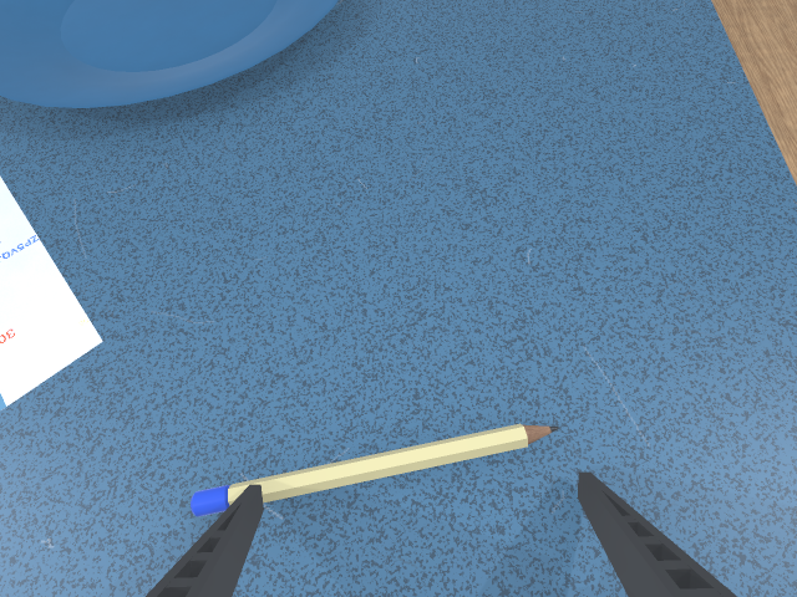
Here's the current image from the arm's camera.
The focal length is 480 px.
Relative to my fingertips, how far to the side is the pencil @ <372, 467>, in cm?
Lining my fingers up with the pencil @ <372, 467> takes a sideways move of 1.6 centimetres to the left.
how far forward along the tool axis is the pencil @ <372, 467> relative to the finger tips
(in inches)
The gripper's remaining advance to be level with the pencil @ <372, 467> is 0.2 inches.
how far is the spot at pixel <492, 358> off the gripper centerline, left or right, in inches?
The left-right offset of the spot at pixel <492, 358> with respect to the end effector is 1.2 inches to the right.
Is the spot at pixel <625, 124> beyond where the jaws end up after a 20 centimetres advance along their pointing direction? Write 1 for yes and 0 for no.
0
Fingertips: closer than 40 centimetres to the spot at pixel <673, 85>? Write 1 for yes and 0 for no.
1
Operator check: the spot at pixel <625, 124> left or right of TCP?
To grasp the spot at pixel <625, 124>, the jaws have to slide right.
